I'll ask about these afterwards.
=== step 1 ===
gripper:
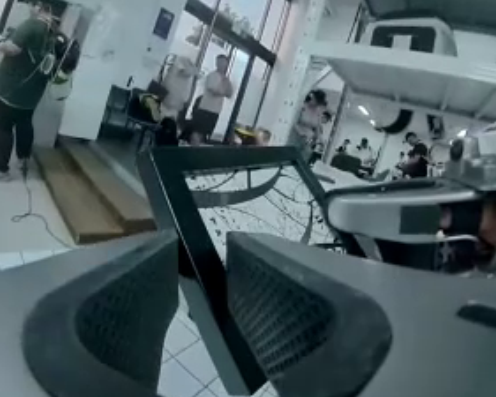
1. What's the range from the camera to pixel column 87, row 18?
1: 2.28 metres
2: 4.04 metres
1
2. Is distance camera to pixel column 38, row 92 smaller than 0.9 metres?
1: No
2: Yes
1
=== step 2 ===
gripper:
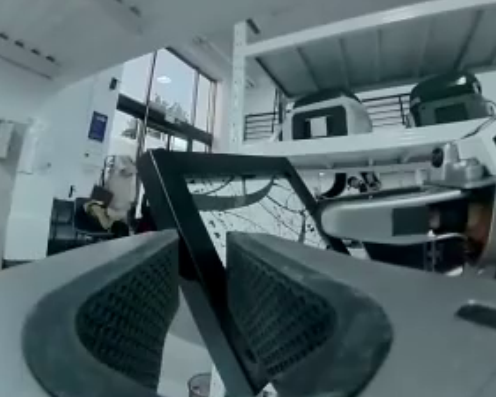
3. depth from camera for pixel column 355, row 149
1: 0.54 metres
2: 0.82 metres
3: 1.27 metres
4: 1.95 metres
2
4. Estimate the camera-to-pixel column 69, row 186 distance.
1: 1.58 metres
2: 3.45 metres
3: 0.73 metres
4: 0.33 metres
2
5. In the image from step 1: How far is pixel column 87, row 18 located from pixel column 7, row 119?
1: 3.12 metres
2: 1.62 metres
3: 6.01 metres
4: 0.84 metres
2
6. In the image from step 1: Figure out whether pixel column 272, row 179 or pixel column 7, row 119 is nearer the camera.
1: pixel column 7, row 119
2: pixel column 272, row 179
2
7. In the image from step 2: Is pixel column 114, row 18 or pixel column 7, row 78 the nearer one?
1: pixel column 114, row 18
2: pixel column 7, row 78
1
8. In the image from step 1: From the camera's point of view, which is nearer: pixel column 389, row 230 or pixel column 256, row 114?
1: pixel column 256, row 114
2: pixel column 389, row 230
2
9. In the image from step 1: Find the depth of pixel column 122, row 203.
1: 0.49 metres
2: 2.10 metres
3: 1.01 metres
2
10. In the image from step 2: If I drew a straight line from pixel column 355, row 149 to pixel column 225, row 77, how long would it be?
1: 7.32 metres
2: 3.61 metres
1
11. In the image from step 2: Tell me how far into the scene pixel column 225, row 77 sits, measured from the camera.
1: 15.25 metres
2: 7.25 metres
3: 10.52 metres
2
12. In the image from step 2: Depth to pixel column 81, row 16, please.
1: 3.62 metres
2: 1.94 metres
2
